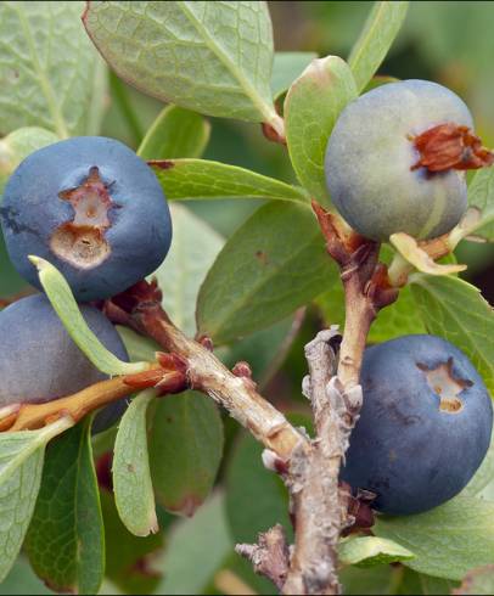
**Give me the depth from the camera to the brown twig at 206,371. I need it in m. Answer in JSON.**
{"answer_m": 0.089}

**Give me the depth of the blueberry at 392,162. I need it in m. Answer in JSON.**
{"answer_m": 0.085}

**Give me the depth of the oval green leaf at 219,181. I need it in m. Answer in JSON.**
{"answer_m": 0.094}

